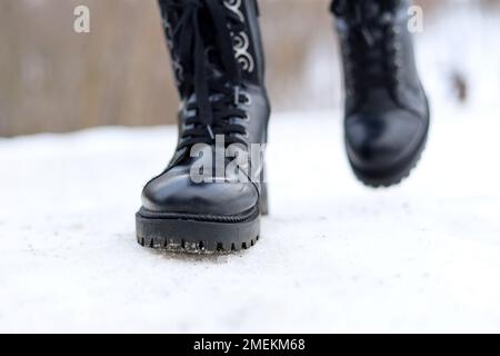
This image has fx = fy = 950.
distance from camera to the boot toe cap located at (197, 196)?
around 0.775 metres

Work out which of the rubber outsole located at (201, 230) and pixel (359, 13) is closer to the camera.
the rubber outsole located at (201, 230)

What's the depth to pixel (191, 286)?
around 0.724 metres

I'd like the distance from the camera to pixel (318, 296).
around 0.704 metres

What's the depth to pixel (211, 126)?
around 0.857 metres

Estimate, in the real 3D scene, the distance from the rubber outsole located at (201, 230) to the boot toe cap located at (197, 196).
around 0.030 metres

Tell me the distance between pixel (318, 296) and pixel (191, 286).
around 0.097 metres

